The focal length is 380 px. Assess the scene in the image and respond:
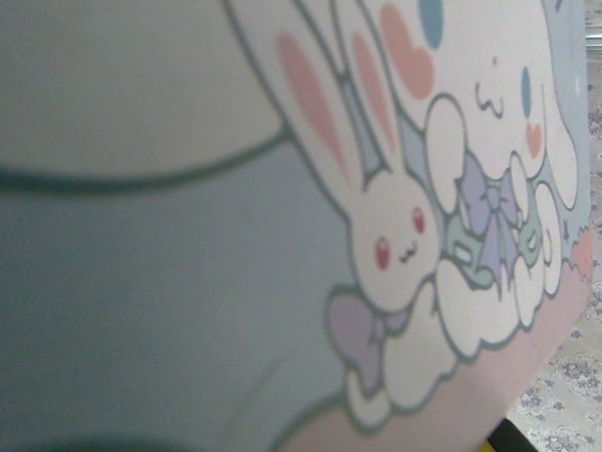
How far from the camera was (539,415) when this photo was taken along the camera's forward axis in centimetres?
59.5

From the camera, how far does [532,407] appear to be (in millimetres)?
601

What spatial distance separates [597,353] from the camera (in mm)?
574

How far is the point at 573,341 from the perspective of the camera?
591 mm

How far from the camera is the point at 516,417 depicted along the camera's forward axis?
1.999ft

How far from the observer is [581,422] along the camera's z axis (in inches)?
22.35
